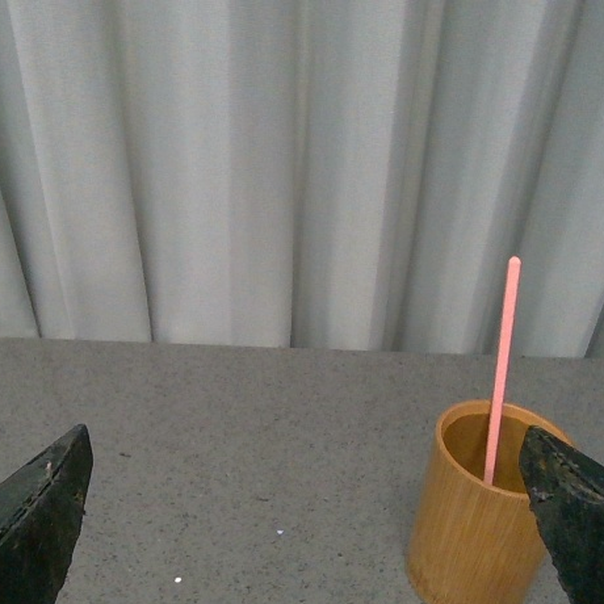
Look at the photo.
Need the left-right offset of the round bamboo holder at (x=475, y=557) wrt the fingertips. right by 12.6 centimetres
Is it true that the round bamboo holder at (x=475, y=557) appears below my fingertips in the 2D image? yes
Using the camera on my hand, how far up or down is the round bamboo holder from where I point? down by 20.9 centimetres
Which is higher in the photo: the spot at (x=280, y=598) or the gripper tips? the gripper tips
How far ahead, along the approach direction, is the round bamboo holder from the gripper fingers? approx. 12.4 centimetres
